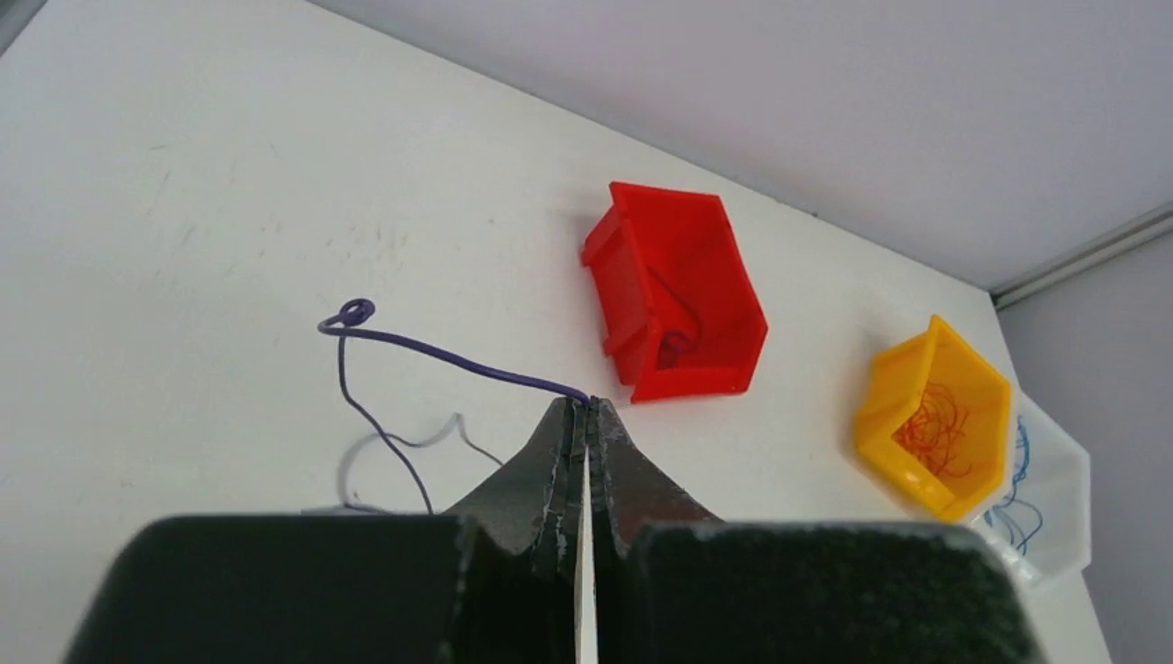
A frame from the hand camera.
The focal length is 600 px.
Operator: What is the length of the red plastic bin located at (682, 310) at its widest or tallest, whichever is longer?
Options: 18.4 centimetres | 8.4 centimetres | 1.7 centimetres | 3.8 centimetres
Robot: 18.4 centimetres
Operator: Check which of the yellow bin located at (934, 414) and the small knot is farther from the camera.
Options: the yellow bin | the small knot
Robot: the yellow bin
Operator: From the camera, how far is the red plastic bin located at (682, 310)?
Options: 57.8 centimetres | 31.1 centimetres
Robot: 57.8 centimetres
